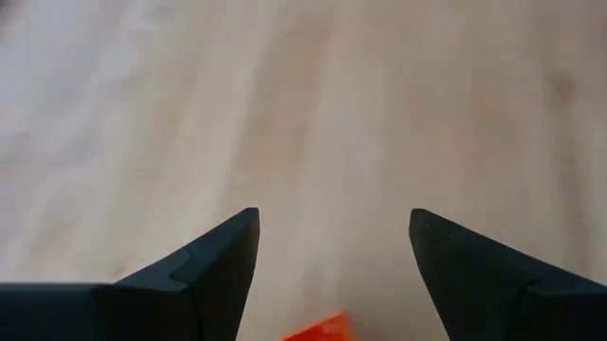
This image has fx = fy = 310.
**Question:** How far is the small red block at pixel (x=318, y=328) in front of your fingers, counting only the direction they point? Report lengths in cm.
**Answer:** 2.0 cm

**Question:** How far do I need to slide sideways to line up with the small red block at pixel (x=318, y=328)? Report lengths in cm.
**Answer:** Left: 0.4 cm

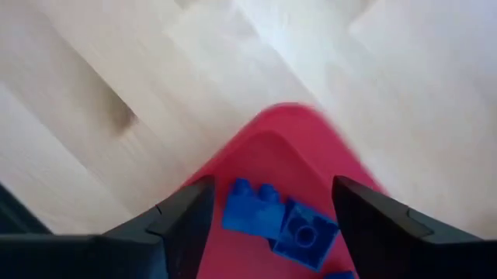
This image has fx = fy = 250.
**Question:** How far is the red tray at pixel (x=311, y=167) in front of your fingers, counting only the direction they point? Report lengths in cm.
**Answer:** 5.7 cm

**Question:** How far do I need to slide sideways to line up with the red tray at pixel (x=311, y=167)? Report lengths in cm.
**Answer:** Right: 3.0 cm

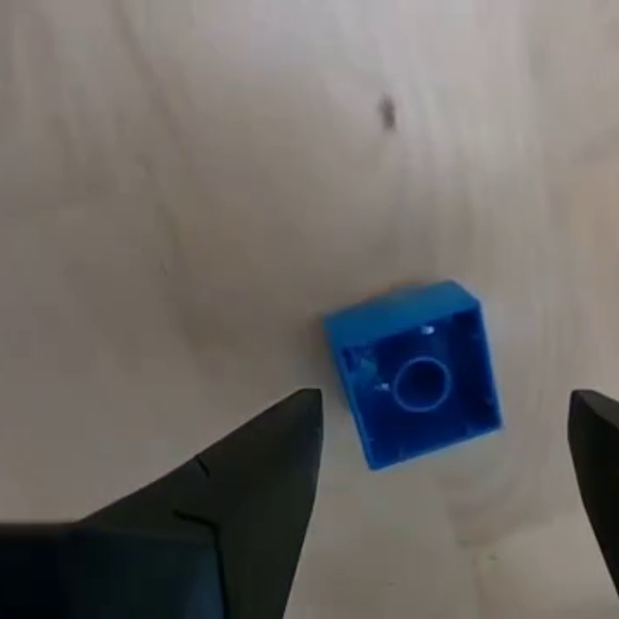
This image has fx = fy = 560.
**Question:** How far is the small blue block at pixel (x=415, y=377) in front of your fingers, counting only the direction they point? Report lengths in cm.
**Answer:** 2.2 cm

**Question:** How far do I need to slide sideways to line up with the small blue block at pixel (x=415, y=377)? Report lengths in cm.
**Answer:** Left: 0.5 cm

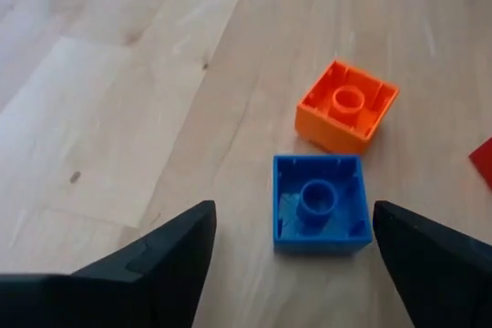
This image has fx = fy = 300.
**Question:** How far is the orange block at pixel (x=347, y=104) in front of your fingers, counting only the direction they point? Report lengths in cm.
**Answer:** 3.4 cm

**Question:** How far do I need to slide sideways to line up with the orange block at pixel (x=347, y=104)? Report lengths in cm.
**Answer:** Right: 2.5 cm

